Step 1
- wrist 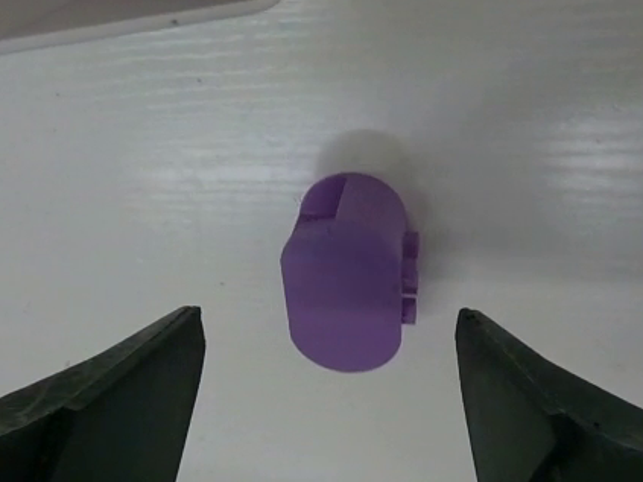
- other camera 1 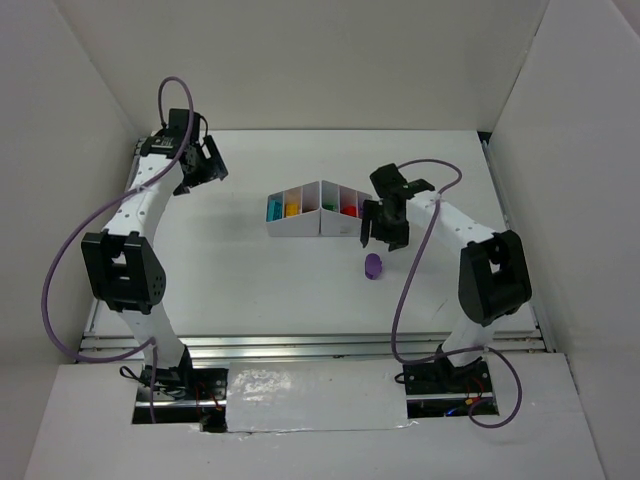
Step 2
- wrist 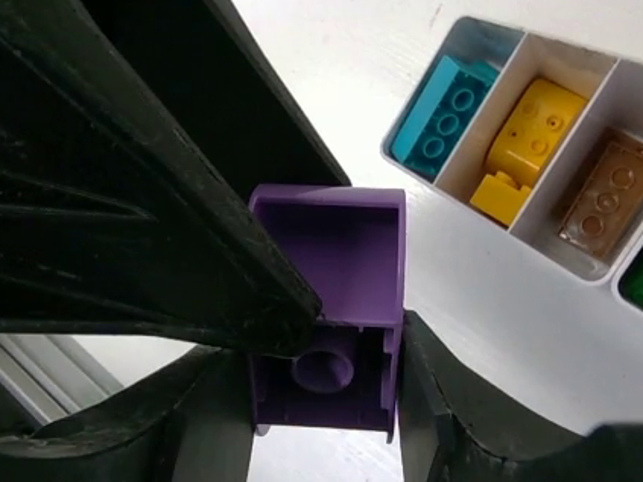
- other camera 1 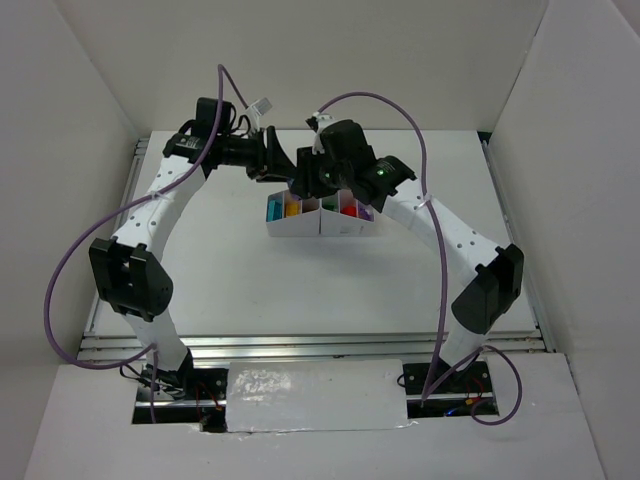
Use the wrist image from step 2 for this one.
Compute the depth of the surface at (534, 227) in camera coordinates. Around 0.318 m
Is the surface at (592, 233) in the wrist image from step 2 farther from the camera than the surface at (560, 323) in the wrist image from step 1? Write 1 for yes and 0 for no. 1
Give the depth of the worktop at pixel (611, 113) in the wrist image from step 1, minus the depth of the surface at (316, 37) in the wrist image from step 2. -0.278 m
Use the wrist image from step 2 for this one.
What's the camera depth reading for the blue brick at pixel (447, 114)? Around 0.332 m
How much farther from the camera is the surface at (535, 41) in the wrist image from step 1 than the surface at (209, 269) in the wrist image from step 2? 0.069 m
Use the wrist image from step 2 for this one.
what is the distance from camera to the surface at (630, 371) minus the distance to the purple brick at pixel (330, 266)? Around 0.222 m
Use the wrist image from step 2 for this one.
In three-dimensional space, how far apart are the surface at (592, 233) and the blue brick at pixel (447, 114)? Around 0.110 m
